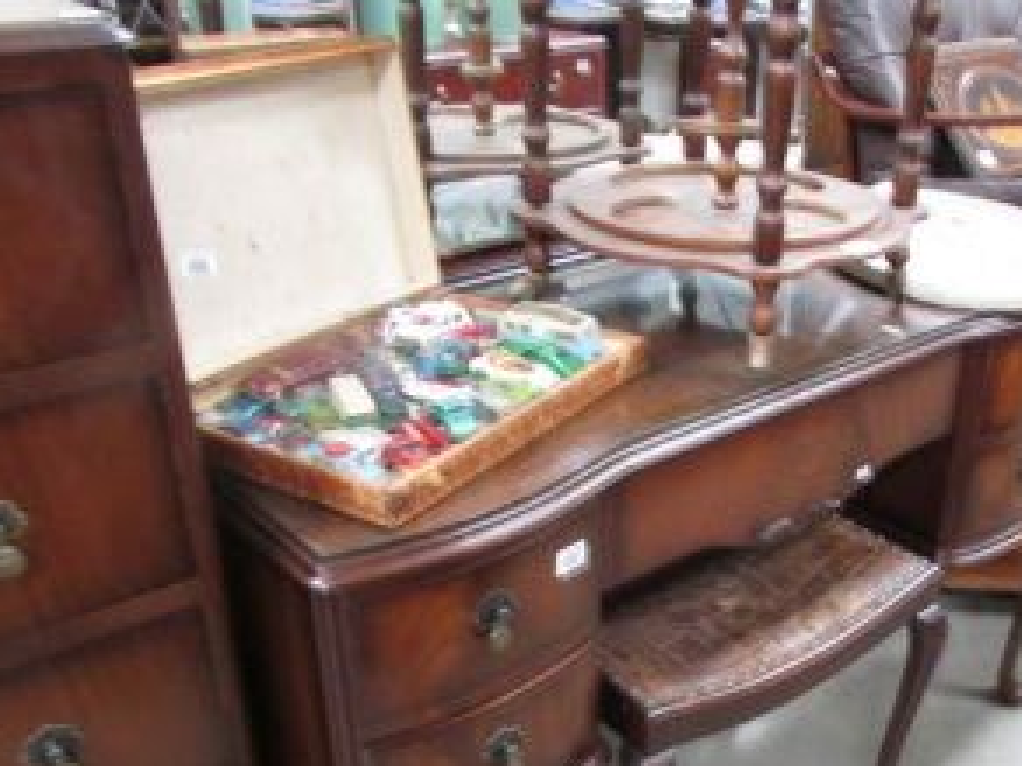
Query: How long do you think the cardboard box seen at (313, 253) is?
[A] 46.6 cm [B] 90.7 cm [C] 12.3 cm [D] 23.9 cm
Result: A
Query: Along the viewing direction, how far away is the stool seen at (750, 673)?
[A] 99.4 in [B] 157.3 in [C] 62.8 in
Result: C
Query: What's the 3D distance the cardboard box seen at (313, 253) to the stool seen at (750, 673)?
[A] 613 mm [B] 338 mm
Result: A
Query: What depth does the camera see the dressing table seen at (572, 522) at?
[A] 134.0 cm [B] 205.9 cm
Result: A
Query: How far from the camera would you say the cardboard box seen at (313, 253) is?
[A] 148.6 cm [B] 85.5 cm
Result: A
